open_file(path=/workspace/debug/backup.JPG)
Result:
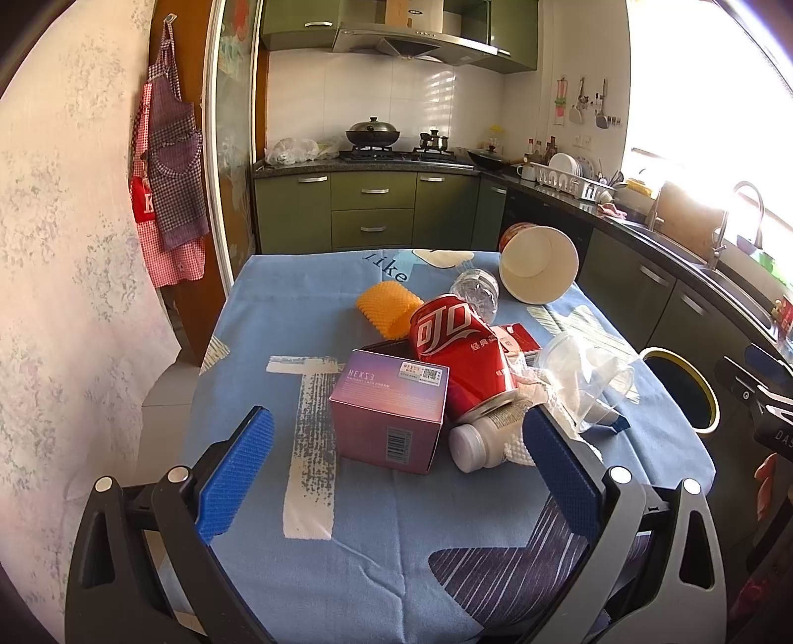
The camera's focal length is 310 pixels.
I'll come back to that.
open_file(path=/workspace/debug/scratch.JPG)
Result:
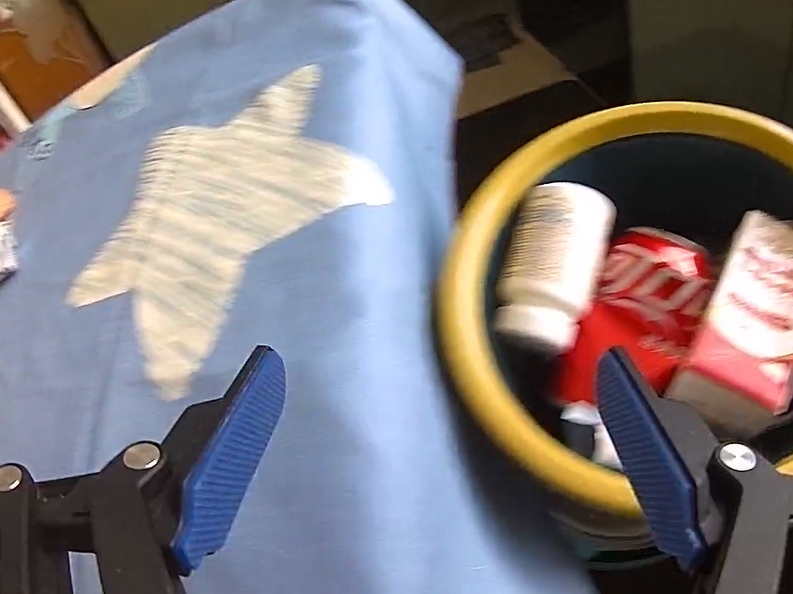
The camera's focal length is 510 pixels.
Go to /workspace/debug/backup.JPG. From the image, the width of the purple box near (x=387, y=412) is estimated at 8 cm.
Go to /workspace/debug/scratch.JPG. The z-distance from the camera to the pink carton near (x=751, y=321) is 21 cm.
